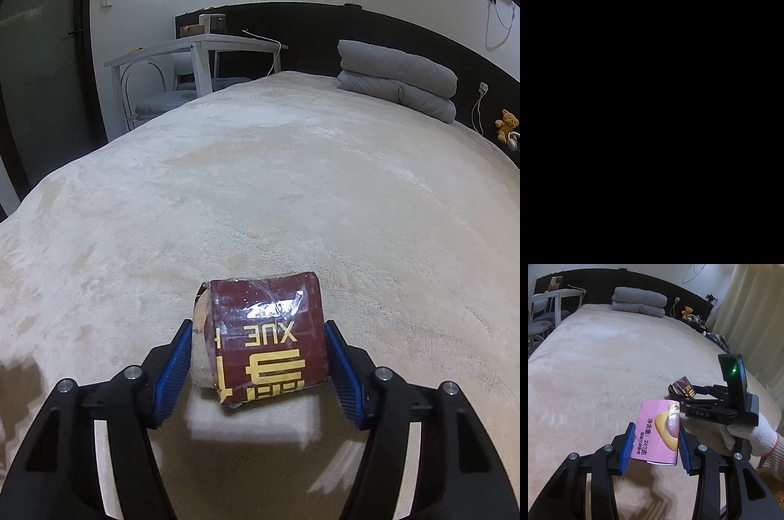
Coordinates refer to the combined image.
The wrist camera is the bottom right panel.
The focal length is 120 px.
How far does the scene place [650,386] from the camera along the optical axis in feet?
0.922

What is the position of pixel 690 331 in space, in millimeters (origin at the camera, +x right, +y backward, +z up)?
(382, -1185, 669)

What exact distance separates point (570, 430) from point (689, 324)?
2.012 meters

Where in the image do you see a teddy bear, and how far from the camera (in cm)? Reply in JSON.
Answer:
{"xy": [687, 312], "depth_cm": 169.7}

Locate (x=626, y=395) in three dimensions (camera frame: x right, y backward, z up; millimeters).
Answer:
(-58, -240, -6)

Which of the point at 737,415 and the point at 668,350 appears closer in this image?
the point at 737,415

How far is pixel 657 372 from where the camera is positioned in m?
0.330

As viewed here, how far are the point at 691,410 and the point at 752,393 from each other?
0.592 meters

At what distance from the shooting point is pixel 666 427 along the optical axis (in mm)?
101

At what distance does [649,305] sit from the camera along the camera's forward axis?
114.5 cm

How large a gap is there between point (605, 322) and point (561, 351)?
0.429m

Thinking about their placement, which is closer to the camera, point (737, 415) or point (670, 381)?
point (737, 415)

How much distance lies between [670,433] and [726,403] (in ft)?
0.396

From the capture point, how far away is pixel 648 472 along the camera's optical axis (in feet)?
0.489

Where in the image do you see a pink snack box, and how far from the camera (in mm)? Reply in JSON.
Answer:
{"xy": [656, 437], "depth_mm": 98}

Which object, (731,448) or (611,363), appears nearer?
(731,448)

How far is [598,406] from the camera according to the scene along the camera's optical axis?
0.200 m

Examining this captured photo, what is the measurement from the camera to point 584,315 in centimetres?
67.0

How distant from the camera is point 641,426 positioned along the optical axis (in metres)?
0.108

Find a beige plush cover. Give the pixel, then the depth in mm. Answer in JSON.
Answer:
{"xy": [596, 362], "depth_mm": 277}

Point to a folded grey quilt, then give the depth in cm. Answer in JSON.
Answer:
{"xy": [638, 300], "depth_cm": 105.2}
